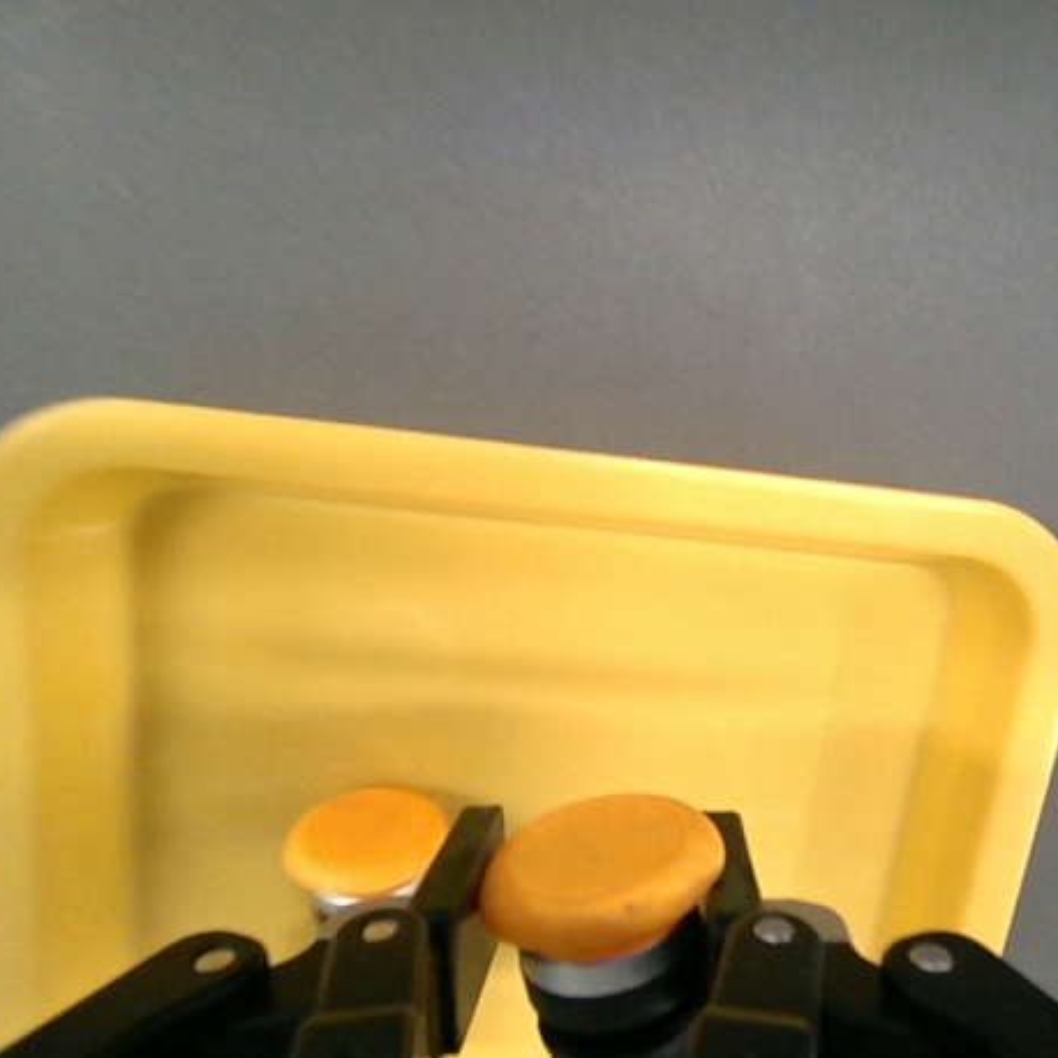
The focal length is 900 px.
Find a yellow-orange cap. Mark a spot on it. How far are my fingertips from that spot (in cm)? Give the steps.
Where the fingertips would meet: at (580, 883), depth: about 16.4 cm
Yellow-orange cap: at (599, 876), depth: about 13.4 cm
Forward = object depth - fingertip depth = 13.4 - 16.4 = -3.0 cm
Right of the fingertips: about 0.5 cm
Down from the fingertips: about -1.2 cm
Straight-line distance = sqrt(forward^2 + right^2 + down^2) = sqrt((-3.0)^2 + 0.5^2 + (-1.2)^2) = 3.3 cm
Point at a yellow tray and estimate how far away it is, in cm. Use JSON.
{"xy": [229, 617], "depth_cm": 23.2}
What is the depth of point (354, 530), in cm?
23.1
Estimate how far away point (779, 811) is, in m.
0.267
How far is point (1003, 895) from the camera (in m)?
0.251
